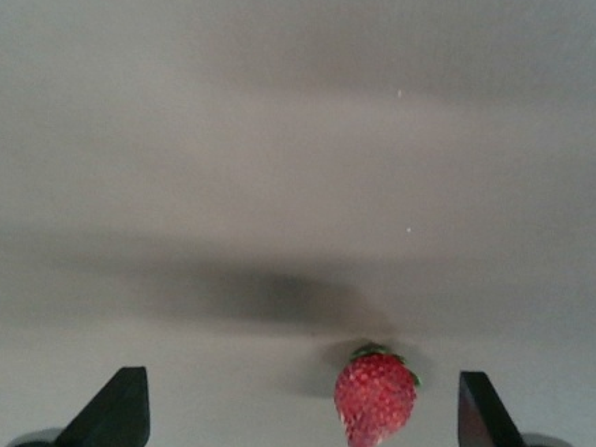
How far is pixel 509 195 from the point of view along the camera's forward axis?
178 millimetres

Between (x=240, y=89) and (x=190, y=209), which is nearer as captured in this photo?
(x=240, y=89)

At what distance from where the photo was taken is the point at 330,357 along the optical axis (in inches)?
8.46

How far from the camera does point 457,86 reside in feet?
0.525

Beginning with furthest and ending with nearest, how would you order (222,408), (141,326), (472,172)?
1. (222,408)
2. (141,326)
3. (472,172)

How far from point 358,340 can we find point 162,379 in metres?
0.080

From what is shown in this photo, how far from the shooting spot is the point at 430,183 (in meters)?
0.176

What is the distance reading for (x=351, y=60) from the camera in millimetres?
157

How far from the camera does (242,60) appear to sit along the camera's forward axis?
0.158 meters

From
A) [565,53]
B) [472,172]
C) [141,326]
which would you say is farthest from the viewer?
[141,326]

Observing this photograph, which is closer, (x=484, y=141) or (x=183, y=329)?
(x=484, y=141)

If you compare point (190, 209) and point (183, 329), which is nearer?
point (190, 209)

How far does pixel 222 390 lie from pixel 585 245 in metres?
0.153

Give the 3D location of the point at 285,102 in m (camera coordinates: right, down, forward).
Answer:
(-0.004, -0.038, 0.164)

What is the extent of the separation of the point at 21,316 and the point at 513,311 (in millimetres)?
187

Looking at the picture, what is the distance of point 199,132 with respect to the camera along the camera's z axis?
16.9 centimetres

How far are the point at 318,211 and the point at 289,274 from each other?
28mm

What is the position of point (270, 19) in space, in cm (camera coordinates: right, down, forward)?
(-0.8, -6.0, 15.2)

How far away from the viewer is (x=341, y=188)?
178 mm

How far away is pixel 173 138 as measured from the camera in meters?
0.171

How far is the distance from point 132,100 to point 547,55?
5.08 inches

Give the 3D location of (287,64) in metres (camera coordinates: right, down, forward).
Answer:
(-0.003, -0.048, 0.158)

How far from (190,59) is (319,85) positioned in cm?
4.0
